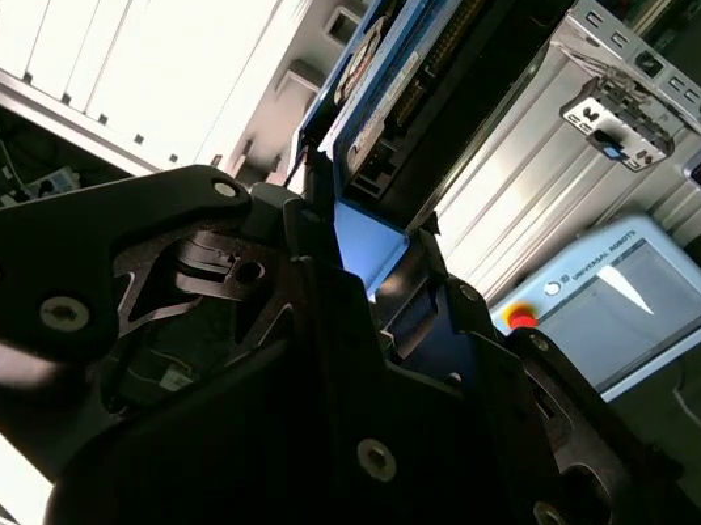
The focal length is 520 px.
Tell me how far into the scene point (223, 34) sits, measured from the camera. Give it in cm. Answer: About 47.7cm from the camera.
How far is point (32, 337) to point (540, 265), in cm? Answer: The distance is about 62.2cm.
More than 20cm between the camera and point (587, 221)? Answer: yep
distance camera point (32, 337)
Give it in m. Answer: The camera is 0.061m from point (32, 337).
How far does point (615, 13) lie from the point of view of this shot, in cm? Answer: 46.5cm, roughly.
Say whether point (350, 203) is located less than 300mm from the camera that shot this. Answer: yep
